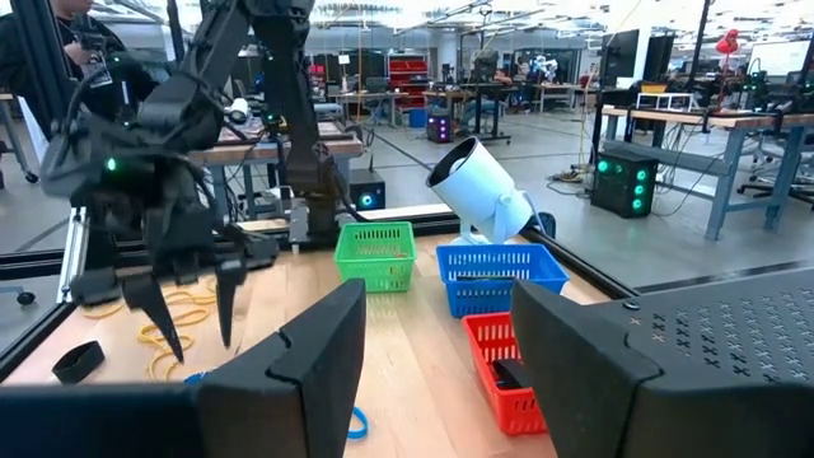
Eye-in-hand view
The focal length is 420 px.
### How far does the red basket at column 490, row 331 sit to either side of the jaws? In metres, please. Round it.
0.08 right

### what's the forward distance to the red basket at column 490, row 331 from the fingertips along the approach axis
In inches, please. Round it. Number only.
10

